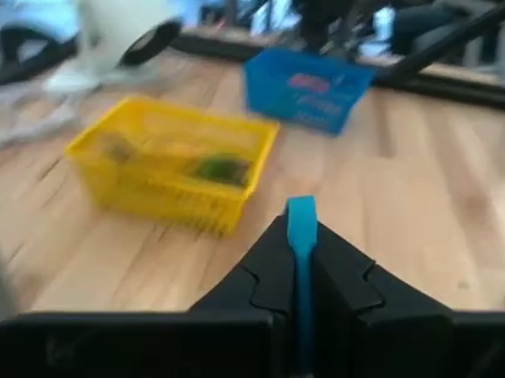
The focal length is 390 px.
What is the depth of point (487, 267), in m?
0.33
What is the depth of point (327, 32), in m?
0.61
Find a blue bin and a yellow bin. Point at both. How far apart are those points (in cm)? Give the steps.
Blue bin: pixel (304, 87), depth ≈ 46.5 cm
Yellow bin: pixel (138, 183), depth ≈ 29.9 cm
Offset across the image ≈ 17.9 cm
Depth offset = 46.5 − 29.9 = 16.6 cm
Total distance = √(offset across the image² + depth offset²) = √(17.9² + 16.6²) = 24.4 cm
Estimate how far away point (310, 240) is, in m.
0.09
